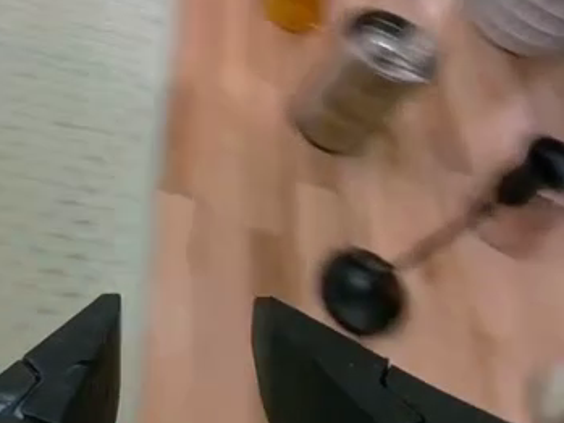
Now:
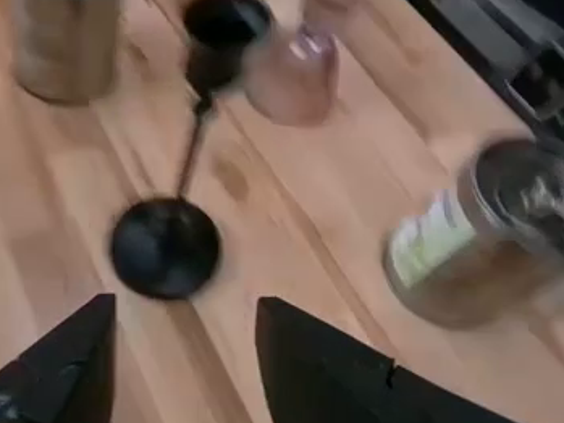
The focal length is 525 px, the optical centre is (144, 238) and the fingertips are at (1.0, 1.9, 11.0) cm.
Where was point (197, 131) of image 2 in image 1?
[464, 227]
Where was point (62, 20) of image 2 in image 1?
[362, 89]
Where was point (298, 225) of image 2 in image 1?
[468, 323]
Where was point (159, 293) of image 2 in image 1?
[347, 323]
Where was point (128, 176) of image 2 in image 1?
[351, 227]
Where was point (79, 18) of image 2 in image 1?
[375, 94]
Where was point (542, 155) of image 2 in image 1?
out of view
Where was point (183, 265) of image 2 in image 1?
[373, 312]
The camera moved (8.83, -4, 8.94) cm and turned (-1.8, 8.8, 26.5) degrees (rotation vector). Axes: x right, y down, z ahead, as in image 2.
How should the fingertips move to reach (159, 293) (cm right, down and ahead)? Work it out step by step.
In image 1: (347, 323)
Lens distortion: small
Corrected for the turn = (347, 323) rotated by (1.8, -8.8, -26.5) degrees = (273, 226)
Parallax in x = 273 - 159 = 114 px
Pixels from centre = 273 - 144 = 129 px
Depth = (focal length * move right - pixels from centre * move ahead) / parallax = (525 * 8.83 - 129 * 8.94) / 114 = (4635.75 - 1153.26) / 114 = 3482.49 / 114 = 30.5 cm
Right of the camera = (x - centre x) * depth / focal length = (159 - 144) * 30.5 / 525 = 0.9 cm
Down from the camera = (y - centre y) * depth / focal length = (293 - 238) * 30.5 / 525 = 3.2 cm
From the fingertips = (right, down, depth) - fingertips = (0.9, 3.2, 30.5) - (1.0, 1.9, 11.0) = (-0.1, 1.3, 19.5) cm
Is that point where the fingertips would close? no
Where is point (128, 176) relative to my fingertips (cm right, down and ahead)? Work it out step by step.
In image 1: (351, 227)
Lens distortion: small
Corrected for the turn = (351, 227) rotated by (1.8, -8.8, -26.5) degrees = (237, 142)
Parallax in x = 237 - 128 = 109 px
Pixels from centre = 237 - 144 = 93 px
Depth = (focal length * move right - pixels from centre * move ahead) / parallax = (525 * 8.83 - 93 * 8.94) / 109 = (4635.75 - 831.42) / 109 = 3804.33 / 109 = 34.9 cm
Right of the camera = (x - centre x) * depth / focal length = (128 - 144) * 34.9 / 525 = -1.1 cm
Down from the camera = (y - centre y) * depth / focal length = (176 - 238) * 34.9 / 525 = -4.1 cm
From the fingertips = (right, down, depth) - fingertips = (-1.1, -4.1, 34.9) - (1.0, 1.9, 11.0) = (-2.1, -6.0, 23.9) cm
Is that point where the fingertips would close? no
